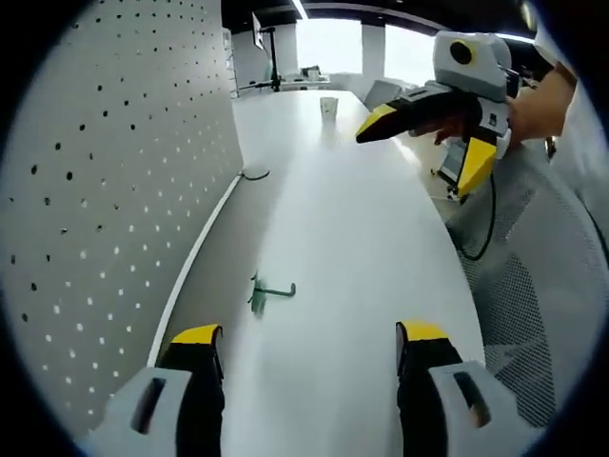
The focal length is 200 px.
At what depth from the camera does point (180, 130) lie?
179 millimetres

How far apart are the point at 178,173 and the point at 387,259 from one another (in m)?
0.267

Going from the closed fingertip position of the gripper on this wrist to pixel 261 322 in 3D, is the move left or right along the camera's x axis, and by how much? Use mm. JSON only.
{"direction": "left", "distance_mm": 42}

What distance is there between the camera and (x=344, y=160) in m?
0.402

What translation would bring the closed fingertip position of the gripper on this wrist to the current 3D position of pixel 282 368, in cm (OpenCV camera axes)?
(-2.0, 6.9, 2.2)

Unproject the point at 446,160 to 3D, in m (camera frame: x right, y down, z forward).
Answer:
(0.874, -0.452, 0.986)

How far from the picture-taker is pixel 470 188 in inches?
3.55

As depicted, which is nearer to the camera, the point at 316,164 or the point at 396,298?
the point at 396,298

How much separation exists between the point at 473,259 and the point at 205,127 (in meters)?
0.413

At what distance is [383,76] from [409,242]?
573.6 centimetres

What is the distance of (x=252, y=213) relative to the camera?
292 mm

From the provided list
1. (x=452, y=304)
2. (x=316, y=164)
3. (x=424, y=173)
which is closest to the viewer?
(x=452, y=304)

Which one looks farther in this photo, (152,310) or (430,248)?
(430,248)

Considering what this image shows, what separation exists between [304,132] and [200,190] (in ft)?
1.320

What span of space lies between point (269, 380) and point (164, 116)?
10.93 inches

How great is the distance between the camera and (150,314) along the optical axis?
0.148 m

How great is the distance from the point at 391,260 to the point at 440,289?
71 millimetres

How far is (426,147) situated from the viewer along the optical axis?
243.0 centimetres

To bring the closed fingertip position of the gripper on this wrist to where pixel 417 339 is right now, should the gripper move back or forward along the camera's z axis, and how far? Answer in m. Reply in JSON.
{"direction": "back", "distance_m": 0.047}

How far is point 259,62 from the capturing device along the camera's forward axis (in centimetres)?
325.5

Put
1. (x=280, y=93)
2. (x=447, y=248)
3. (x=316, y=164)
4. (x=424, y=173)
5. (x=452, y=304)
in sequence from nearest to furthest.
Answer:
(x=452, y=304)
(x=447, y=248)
(x=316, y=164)
(x=280, y=93)
(x=424, y=173)

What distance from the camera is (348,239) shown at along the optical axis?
249 millimetres

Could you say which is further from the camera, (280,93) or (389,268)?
(280,93)

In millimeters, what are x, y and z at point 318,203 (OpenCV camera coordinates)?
(16, -44, 302)

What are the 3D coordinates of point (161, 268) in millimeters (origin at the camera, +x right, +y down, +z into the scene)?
(-157, 39, 173)

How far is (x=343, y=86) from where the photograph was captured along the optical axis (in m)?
3.436

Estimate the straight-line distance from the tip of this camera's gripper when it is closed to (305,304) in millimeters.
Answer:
70
